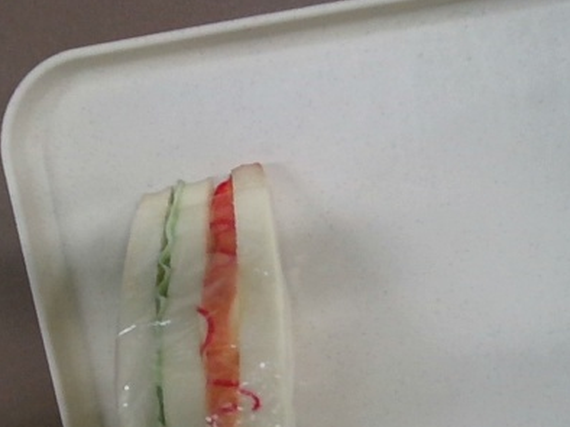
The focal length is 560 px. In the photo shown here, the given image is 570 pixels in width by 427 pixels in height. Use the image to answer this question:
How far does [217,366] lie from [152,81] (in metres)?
0.11

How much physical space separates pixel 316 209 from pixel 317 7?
0.07 meters

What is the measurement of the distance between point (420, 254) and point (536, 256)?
4.3 centimetres

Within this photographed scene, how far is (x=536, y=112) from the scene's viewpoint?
0.684 ft

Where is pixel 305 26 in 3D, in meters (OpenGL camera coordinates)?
(0.007, 0.066, -0.207)

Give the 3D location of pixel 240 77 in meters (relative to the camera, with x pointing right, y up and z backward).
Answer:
(-0.016, 0.049, -0.208)

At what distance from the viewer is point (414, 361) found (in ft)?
0.71

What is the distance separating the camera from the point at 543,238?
212mm

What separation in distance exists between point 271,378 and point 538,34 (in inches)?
6.02

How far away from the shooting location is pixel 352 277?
213 mm

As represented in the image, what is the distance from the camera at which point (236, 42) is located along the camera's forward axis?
8.16 inches

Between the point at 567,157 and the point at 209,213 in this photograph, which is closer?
the point at 209,213

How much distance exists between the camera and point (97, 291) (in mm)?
213

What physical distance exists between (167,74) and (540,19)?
13.2 centimetres

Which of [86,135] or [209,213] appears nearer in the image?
[209,213]

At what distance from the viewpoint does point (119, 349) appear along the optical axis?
0.15 m

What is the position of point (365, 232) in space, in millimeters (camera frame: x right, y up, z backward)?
(30, -7, -212)

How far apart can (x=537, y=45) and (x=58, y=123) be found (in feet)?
0.57

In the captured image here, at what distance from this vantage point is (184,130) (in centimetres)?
20.9

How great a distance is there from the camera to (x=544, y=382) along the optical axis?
21.5cm
